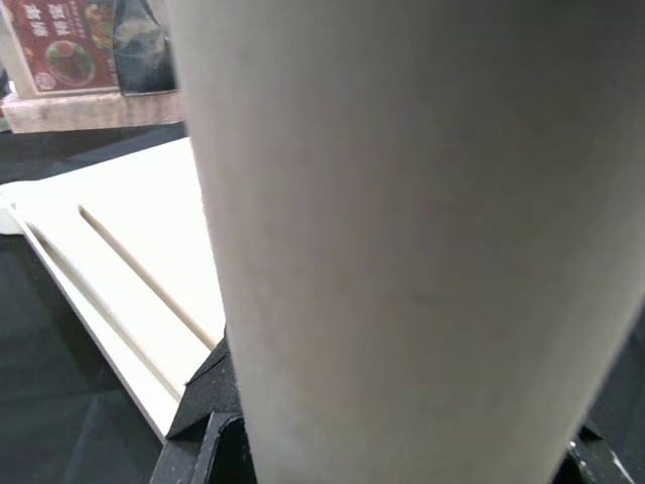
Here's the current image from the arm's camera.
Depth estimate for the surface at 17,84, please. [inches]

34.4 inches.

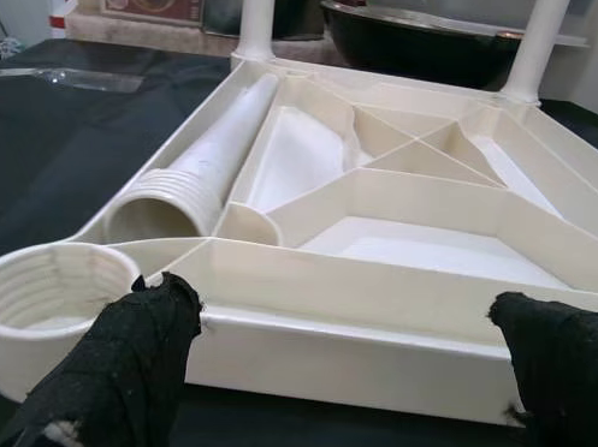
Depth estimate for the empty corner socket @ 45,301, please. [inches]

6.5 inches.

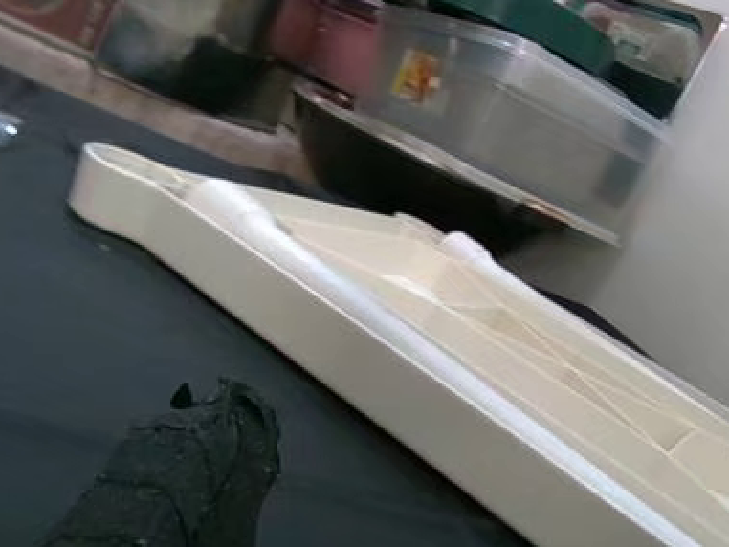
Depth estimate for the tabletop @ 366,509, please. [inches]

11.0 inches.

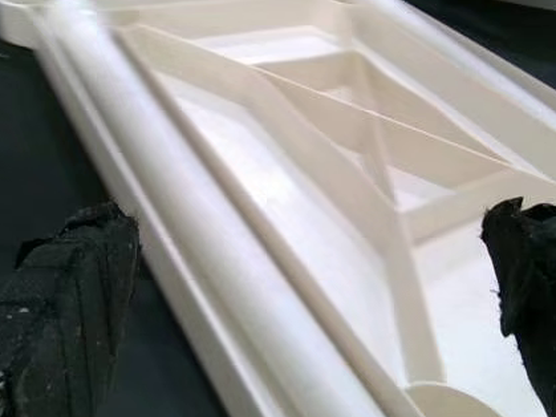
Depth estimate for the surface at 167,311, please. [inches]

9.9 inches.

